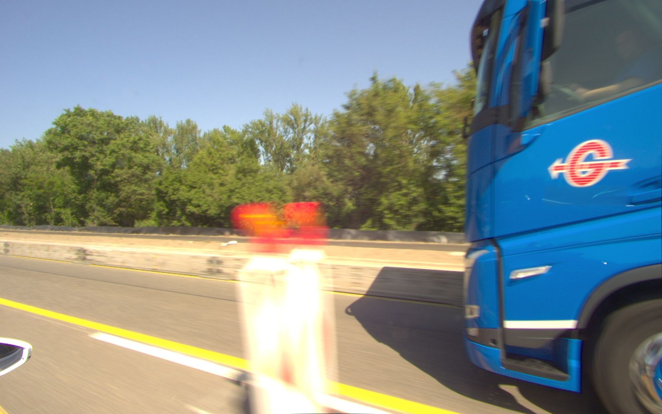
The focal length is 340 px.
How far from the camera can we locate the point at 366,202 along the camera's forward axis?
19.4 metres

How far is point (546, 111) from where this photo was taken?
7.62 feet

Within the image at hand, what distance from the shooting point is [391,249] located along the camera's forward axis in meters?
11.8

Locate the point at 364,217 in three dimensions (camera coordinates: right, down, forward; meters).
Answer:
(1.87, 0.22, 18.96)

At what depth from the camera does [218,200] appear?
23579 millimetres

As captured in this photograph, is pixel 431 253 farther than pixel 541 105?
Yes

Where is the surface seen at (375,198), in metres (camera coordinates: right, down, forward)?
(2.26, -0.74, 17.38)

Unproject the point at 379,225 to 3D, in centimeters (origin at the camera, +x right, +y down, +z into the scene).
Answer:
(254, 59, 1783)

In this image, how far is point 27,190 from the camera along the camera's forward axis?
37102 millimetres

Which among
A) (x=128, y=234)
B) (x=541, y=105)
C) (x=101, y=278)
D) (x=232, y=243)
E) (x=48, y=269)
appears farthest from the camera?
(x=128, y=234)

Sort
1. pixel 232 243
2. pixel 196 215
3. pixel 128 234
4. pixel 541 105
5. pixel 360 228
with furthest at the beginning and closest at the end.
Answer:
1. pixel 196 215
2. pixel 128 234
3. pixel 360 228
4. pixel 232 243
5. pixel 541 105

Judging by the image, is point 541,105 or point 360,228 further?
point 360,228

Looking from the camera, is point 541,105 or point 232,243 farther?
point 232,243

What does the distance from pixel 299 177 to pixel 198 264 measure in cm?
1843

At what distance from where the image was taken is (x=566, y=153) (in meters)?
2.27

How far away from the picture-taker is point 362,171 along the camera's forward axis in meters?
17.6

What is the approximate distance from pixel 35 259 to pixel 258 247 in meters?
14.3

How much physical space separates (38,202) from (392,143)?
3770cm

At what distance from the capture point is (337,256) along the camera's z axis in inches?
449

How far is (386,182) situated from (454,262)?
25.4ft

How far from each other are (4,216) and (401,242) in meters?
52.6

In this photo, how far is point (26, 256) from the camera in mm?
13025

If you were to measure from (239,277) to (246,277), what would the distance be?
0.71ft
